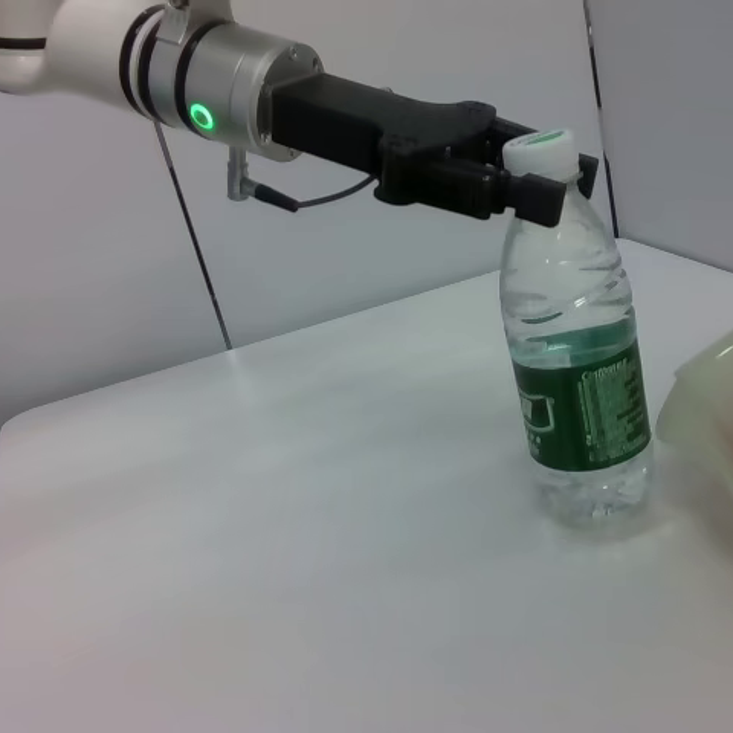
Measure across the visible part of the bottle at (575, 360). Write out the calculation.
Real size ≈ 18.1 cm
Edges: (538, 133), (603, 523)
Apparent size = √((603 − 538)² + (523 − 133)²) = 395 px
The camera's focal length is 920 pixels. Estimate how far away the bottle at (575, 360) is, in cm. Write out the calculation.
Depth = focal length × real size / apparent size = 920 × 18.1 / 395 = 42.2 cm
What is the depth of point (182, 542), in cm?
52.2
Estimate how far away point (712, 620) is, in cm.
37.9
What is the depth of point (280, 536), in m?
0.507
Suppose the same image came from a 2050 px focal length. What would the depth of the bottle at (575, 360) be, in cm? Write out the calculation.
Depth = focal length × real size / apparent size = 2050 × 18.1 / 395 = 93.9 cm
